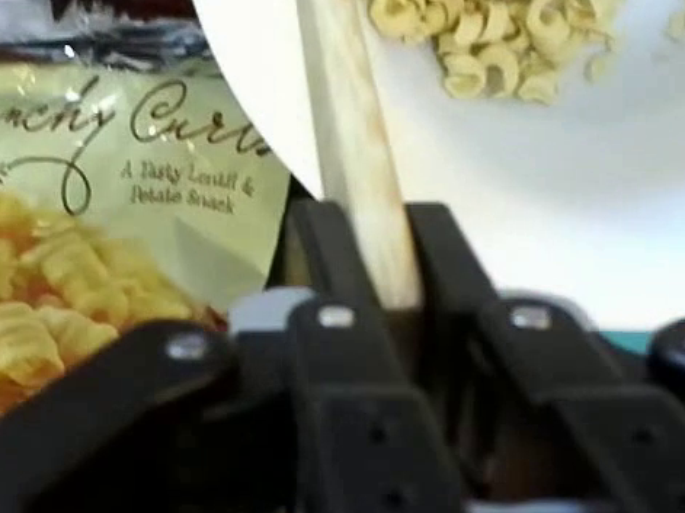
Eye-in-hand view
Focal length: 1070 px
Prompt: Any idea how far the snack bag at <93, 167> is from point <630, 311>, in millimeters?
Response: About 235 mm.

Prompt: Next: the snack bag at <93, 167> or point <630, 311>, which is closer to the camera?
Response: Pretty sure it's point <630, 311>.

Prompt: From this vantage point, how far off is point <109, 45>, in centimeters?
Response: About 50.9 cm from the camera.

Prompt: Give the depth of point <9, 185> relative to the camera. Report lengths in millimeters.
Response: I'd estimate 463 mm.

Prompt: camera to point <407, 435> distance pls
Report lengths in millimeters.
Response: That's 103 mm.

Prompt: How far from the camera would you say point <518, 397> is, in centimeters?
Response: 12.1 cm from the camera.

